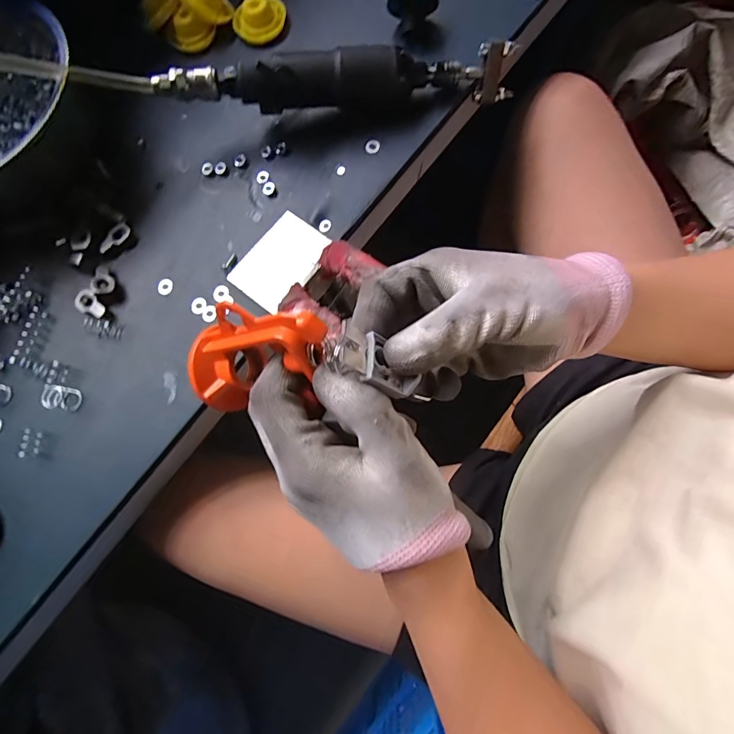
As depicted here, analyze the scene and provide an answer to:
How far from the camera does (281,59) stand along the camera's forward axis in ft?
1.02

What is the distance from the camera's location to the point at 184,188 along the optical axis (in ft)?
1.16

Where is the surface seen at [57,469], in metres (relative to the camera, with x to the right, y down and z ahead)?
(-0.235, 0.078, 0.307)

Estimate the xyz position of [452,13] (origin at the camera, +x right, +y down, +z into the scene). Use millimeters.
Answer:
(79, -325, 373)

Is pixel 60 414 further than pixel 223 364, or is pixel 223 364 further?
pixel 60 414

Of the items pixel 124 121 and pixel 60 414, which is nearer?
pixel 60 414

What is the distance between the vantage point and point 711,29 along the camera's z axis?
476 millimetres

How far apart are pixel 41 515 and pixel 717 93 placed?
841 mm

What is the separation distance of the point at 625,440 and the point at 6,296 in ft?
1.57

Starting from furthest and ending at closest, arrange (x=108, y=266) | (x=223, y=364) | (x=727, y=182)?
(x=727, y=182) → (x=108, y=266) → (x=223, y=364)

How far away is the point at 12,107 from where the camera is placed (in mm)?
366

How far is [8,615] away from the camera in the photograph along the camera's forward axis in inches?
10.93

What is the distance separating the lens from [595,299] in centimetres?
20.3

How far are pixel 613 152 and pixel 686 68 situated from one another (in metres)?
0.23

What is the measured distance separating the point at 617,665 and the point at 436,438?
395 mm

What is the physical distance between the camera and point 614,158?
39.6 cm

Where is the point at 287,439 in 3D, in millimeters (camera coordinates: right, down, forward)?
(-35, 32, 179)

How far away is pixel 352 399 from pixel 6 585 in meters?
0.31

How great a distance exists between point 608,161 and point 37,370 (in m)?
0.54

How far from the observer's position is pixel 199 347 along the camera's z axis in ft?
0.68

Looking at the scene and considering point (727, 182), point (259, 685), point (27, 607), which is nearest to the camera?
point (27, 607)

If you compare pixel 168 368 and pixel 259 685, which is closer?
pixel 168 368

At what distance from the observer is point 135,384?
1.038ft
